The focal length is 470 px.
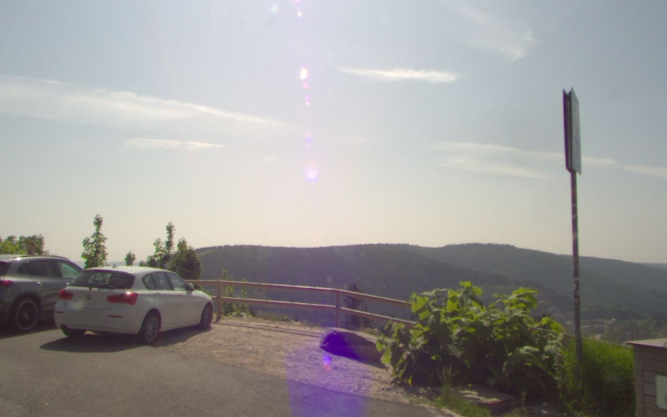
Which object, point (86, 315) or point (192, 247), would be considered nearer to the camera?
point (86, 315)

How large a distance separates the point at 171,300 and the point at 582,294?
757 centimetres

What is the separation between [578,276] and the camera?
18.1 feet

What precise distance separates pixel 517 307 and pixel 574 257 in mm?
1370

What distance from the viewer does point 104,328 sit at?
817 centimetres

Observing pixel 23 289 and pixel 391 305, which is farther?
pixel 391 305

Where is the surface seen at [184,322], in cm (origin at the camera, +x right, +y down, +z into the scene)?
(-333, 245, 1033)

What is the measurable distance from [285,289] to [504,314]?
7.01 metres

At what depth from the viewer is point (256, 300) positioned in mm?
12842

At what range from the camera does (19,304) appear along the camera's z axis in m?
9.24

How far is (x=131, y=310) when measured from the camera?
329 inches

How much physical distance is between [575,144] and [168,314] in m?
7.85

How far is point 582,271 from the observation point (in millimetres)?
5414

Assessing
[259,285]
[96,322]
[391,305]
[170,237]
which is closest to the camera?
[96,322]

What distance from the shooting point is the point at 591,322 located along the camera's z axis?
19.4 feet

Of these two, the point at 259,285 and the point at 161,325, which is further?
the point at 259,285

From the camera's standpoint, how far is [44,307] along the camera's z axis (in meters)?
9.99

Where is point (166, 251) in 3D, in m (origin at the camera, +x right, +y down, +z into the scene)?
(-7.16, 1.76, 19.96)

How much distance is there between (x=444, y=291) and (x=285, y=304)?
644cm

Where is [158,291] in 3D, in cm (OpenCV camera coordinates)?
(-353, 160, 931)

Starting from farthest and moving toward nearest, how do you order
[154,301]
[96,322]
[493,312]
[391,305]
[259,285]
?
[259,285] > [391,305] > [154,301] > [96,322] > [493,312]

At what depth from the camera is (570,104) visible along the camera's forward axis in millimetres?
5697

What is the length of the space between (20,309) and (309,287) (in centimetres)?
660
